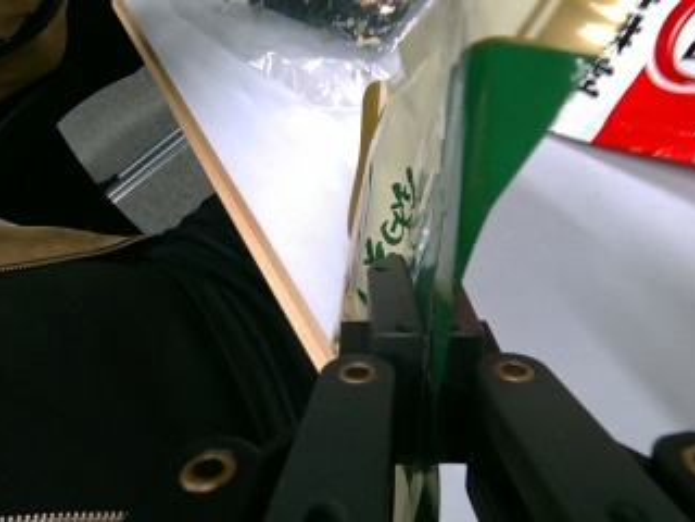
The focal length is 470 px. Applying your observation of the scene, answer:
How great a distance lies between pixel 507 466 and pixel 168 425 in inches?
8.84

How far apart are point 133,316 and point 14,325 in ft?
0.188

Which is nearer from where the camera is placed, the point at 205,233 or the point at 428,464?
the point at 428,464

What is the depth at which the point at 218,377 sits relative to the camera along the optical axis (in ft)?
0.903

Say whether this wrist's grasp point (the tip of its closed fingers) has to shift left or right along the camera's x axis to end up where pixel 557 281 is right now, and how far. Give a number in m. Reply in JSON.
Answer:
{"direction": "right", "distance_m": 0.076}

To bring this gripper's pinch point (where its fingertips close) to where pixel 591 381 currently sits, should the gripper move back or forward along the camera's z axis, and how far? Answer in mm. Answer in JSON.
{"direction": "forward", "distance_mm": 68}

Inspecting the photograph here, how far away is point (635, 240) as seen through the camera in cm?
19.3

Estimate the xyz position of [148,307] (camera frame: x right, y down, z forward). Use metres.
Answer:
(-0.122, 0.029, 0.295)

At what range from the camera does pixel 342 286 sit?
240 mm

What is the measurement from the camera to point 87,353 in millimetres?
256

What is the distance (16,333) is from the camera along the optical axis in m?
0.252

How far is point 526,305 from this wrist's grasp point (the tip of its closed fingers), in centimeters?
11.0

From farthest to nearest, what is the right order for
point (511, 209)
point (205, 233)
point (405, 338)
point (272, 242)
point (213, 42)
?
point (205, 233) → point (213, 42) → point (272, 242) → point (511, 209) → point (405, 338)

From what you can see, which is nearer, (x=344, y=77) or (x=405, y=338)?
(x=405, y=338)

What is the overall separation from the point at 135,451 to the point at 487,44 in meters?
0.241

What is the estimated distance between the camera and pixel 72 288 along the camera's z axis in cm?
29.6

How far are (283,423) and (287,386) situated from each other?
22 mm

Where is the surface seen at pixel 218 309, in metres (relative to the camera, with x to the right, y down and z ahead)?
(-0.085, 0.032, 0.316)

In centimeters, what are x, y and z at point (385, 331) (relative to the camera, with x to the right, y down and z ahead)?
(0.6, 1.2, 7.8)

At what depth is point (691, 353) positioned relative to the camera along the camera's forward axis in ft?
0.559

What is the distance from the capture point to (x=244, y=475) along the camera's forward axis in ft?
0.180

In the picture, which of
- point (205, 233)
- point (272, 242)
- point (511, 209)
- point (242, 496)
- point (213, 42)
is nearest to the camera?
point (242, 496)

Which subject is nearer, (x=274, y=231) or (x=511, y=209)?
(x=511, y=209)

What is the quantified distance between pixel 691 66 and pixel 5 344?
35.7 centimetres

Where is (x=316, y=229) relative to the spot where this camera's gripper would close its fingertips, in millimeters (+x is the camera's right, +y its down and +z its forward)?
(-31, -24, 148)

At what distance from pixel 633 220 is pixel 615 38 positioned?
101 millimetres

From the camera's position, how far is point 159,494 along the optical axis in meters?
0.052
